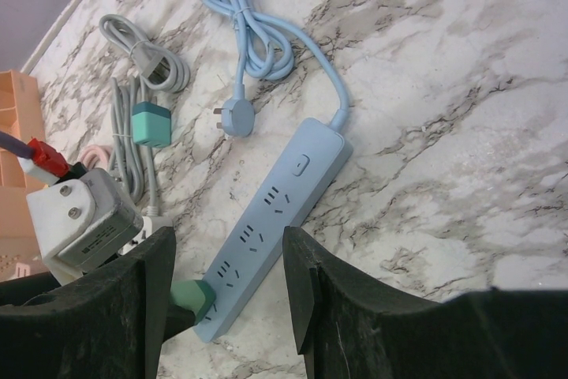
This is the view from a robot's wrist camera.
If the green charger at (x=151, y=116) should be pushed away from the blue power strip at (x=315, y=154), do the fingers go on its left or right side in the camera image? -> Right.
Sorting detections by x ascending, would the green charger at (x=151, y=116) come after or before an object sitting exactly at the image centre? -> Before.
